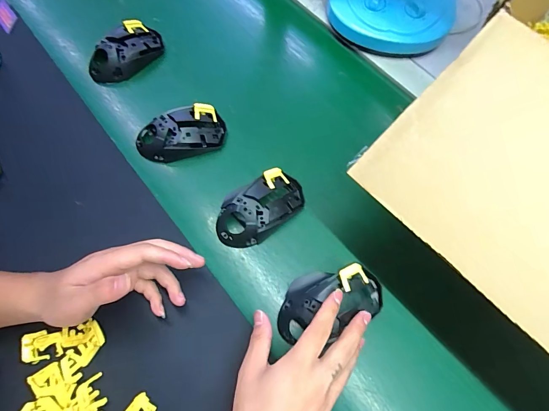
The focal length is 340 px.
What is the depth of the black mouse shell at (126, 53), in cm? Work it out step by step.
Opposite edges: (91, 78), (156, 30)
Real size ~ 11.9 cm
Apparent size = sqrt((156 - 91)**2 + (78 - 30)**2) = 81 px
Distance = focal length * real size / apparent size = 340 * 11.9 / 81 = 50.0 cm
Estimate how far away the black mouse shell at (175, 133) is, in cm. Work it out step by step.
Opposite edges: (135, 146), (224, 121)
Real size ~ 12.3 cm
Apparent size = sqrt((224 - 135)**2 + (146 - 121)**2) = 92 px
Distance = focal length * real size / apparent size = 340 * 12.3 / 92 = 45.5 cm
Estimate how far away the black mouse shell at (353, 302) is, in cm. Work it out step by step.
Opposite edges: (281, 337), (370, 271)
Real size ~ 11.8 cm
Apparent size = sqrt((370 - 281)**2 + (337 - 271)**2) = 111 px
Distance = focal length * real size / apparent size = 340 * 11.8 / 111 = 36.1 cm
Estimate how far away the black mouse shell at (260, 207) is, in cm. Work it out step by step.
Opposite edges: (219, 239), (295, 179)
Real size ~ 12.0 cm
Apparent size = sqrt((295 - 219)**2 + (239 - 179)**2) = 97 px
Distance = focal length * real size / apparent size = 340 * 12.0 / 97 = 42.1 cm
